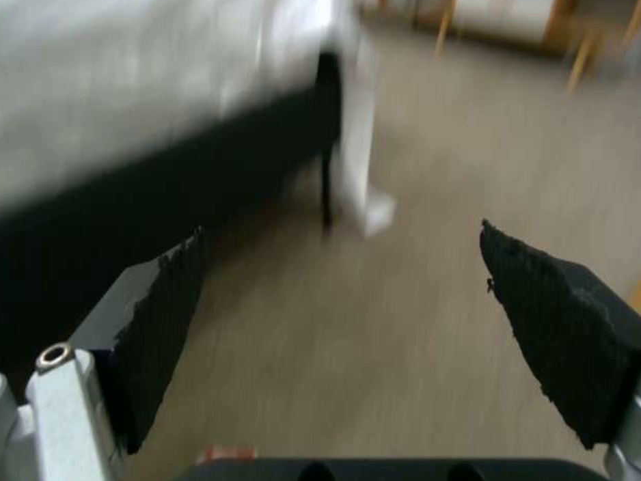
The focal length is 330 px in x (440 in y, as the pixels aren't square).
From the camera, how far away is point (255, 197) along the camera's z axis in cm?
67.2

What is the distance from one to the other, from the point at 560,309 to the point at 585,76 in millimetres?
1826

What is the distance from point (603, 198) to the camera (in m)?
0.91

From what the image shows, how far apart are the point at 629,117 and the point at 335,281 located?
122.9 centimetres

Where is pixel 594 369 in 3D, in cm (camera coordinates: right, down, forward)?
(6.4, 2.2, 7.6)

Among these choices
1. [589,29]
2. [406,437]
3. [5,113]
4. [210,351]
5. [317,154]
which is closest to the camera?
[5,113]

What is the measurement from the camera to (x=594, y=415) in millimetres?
76

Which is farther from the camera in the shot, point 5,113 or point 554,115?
point 554,115

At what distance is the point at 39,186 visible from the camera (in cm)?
42.9

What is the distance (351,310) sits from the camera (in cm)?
71.6

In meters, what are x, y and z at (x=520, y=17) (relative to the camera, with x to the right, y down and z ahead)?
(0.985, -0.825, 1.613)

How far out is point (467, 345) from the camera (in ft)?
2.14

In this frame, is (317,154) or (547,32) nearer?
(317,154)

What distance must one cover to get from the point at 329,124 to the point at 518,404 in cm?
55.2

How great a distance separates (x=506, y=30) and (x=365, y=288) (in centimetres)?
156.1

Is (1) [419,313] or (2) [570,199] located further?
(2) [570,199]

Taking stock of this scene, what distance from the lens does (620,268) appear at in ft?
2.47

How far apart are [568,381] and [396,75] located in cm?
160.2

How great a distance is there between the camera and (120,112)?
1.454ft

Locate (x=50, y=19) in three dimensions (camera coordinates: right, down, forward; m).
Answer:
(-0.297, -0.183, 0.364)

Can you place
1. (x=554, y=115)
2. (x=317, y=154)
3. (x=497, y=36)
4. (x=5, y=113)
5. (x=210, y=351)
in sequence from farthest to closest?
1. (x=497, y=36)
2. (x=554, y=115)
3. (x=317, y=154)
4. (x=210, y=351)
5. (x=5, y=113)

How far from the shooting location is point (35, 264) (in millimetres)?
461

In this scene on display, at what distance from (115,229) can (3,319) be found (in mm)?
164
